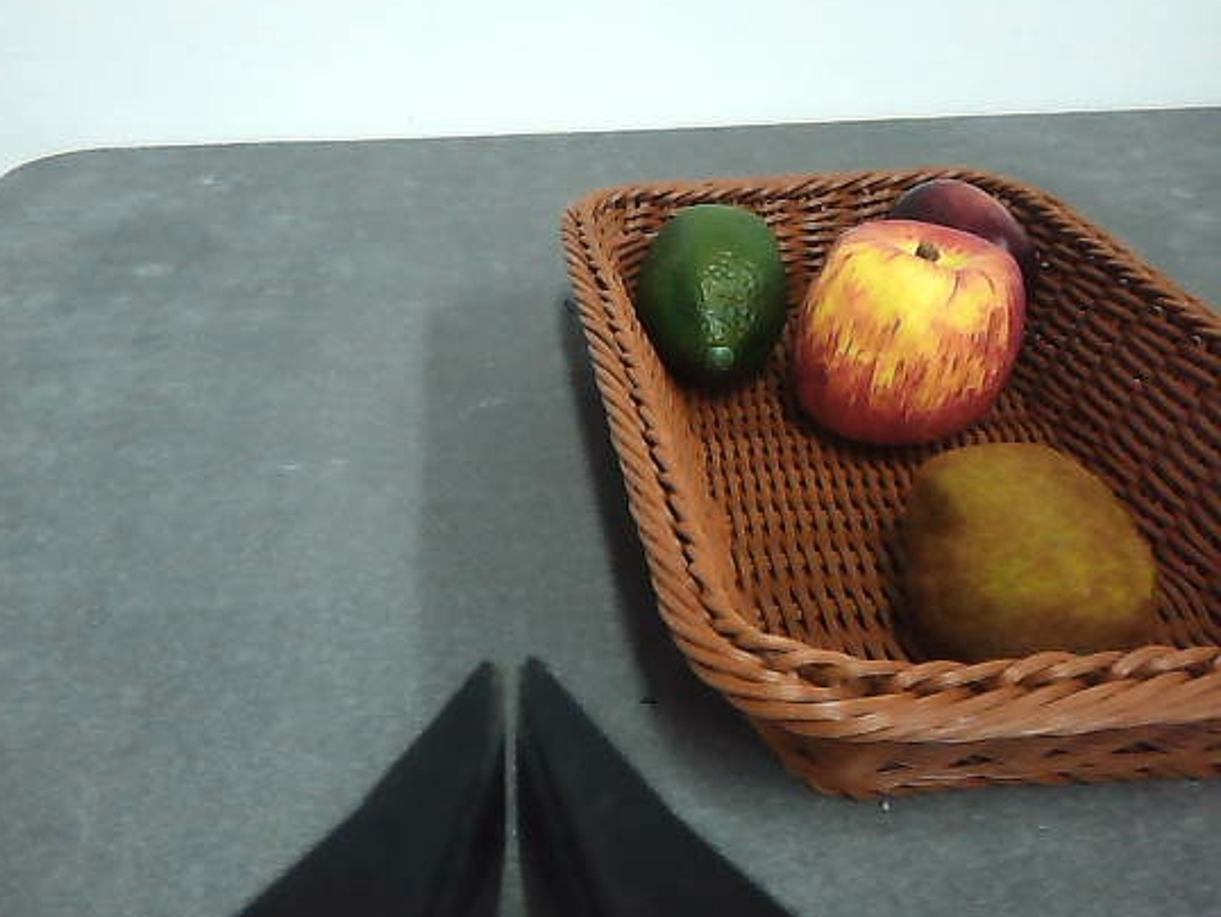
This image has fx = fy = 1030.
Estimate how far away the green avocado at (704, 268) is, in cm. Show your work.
Physical size ~ 6.6 cm
Endpoints: (677, 213), (754, 368)
Size in pixels = sqrt((754 - 677)**2 + (368 - 213)**2) = 173 px
Distance from the camera = focal length * physical size / size in pixels = 1030 * 6.6 / 173 = 39.3 cm
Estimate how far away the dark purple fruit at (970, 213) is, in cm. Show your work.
Physical size ~ 4.3 cm
Endpoints: (906, 191), (1023, 232)
Size in pixels = sqrt((1023 - 906)**2 + (232 - 191)**2) = 124 px
Distance from the camera = focal length * physical size / size in pixels = 1030 * 4.3 / 124 = 35.7 cm
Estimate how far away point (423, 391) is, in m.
0.410
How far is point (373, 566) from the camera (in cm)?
32.0
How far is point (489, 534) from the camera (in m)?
0.332
